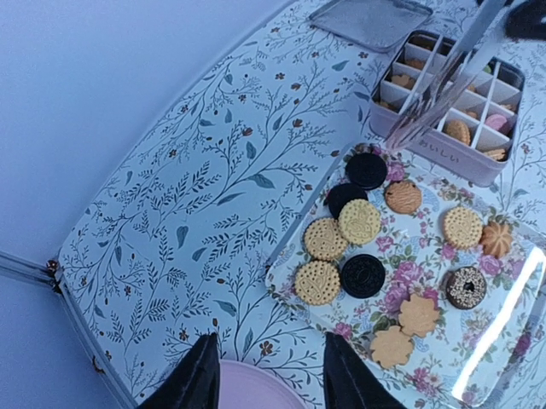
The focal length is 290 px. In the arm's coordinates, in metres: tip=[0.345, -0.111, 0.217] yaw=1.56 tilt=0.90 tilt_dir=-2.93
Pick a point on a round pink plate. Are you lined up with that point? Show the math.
Round pink plate: at (247, 387)
Where the gripper would land if it went straight down: (326, 330)
Gap right in the image ≈ -0.085 m
Gap up in the image ≈ -0.063 m
Image right, in the arm's axes = (cos(yaw), sin(yaw)) = (cos(1.56), sin(1.56)) = (0.011, 1.000)
Image up, in the arm's axes = (-sin(yaw), cos(yaw)) = (-1.000, 0.011)
Move = gap right × image right + gap up × image up = -0.085 × (0.011, 1.000) + (-0.063) × (-1.000, 0.011) = (0.062, -0.086) m
Target = tip + move = (0.345, -0.111) + (0.062, -0.086) = (0.407, -0.197) m
Distance to move = √(0.062² + (-0.086)²) = 0.106 m
Lined up (within 0.02 m)? 0.106 ≥ 0.02, so no
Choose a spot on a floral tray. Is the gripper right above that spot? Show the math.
Floral tray: at (457, 364)
Where the gripper would land if it went straight down: (326, 330)
Gap right in the image ≈ 0.138 m
Gap up in the image ≈ -0.053 m
Image right, in the arm's axes = (cos(yaw), sin(yaw)) = (cos(1.56), sin(1.56)) = (0.011, 1.000)
Image up, in the arm's axes = (-sin(yaw), cos(yaw)) = (-1.000, 0.011)
Move = gap right × image right + gap up × image up = 0.138 × (0.011, 1.000) + (-0.053) × (-1.000, 0.011) = (0.055, 0.137) m
Target = tip + move = (0.345, -0.111) + (0.055, 0.137) = (0.400, 0.026) m
Distance to move = √(0.055² + 0.137²) = 0.148 m
Lined up (within 0.02 m)? 0.148 ≥ 0.02, so no
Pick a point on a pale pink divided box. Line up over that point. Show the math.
Pale pink divided box: at (499, 89)
Where the gripper would land if it went straight down: (326, 330)
Gap right in the image ≈ 0.262 m
Gap up in the image ≈ 0.254 m
Image right, in the arm's axes = (cos(yaw), sin(yaw)) = (cos(1.56), sin(1.56)) = (0.011, 1.000)
Image up, in the arm's axes = (-sin(yaw), cos(yaw)) = (-1.000, 0.011)
Move = gap right × image right + gap up × image up = 0.262 × (0.011, 1.000) + 0.254 × (-1.000, 0.011) = (-0.251, 0.265) m
Target = tip + move = (0.345, -0.111) + (-0.251, 0.265) = (0.094, 0.154) m
Distance to move = √((-0.251)² + 0.265²) = 0.365 m
Lined up already (within 0.02 m)? 0.365 ≥ 0.02, so no
